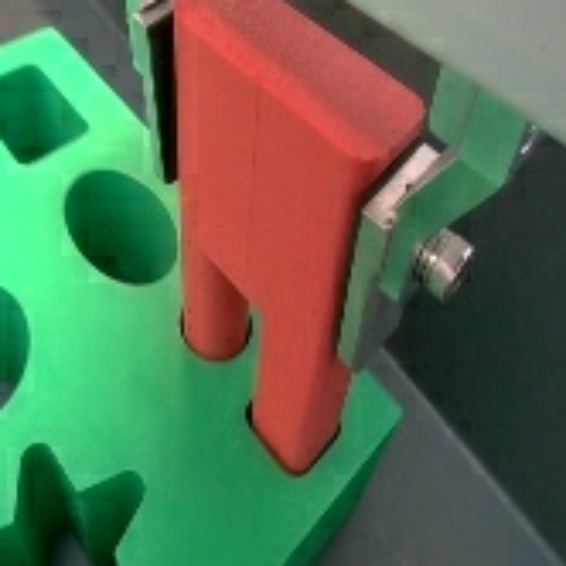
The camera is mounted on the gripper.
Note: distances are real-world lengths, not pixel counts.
distance from pixel 199,124 to pixel 376,42 ... 13 centimeters
distance from pixel 148,339 to pixel 557,11 ... 15 centimeters
distance from pixel 76,213 to pixel 11,117 ... 7 centimeters
pixel 11,117/pixel 76,213 farther from lens ... pixel 11,117
